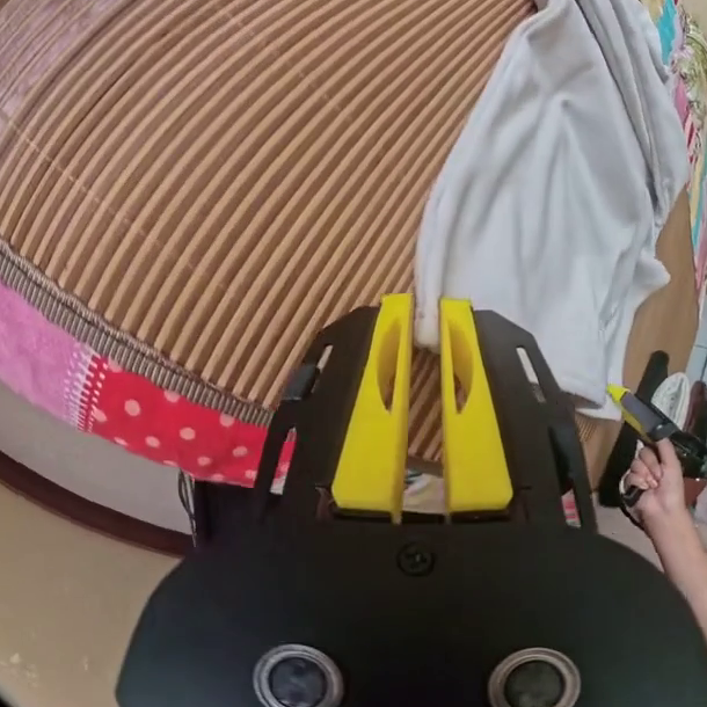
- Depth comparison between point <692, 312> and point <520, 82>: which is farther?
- point <692, 312>
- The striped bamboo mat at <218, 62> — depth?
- 9.8 cm
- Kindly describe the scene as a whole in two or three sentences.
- A wide-angle view looks past a black gripper with two yellow fingers towards a brown ribbed surface on which a pale grey or white fabric item lies. Pink fabric and red fabric with light polka dots appear along the lower left edge of that surface. On the right, a person's hand holds another black device with a yellow tip, and multicoloured material is visible in the upper right corner.
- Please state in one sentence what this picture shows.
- A black gripper with yellow fingers is positioned at the edge of a pale, crumpled cloth lying on a brown ribbed surface.
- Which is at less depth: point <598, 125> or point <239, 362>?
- point <239, 362>
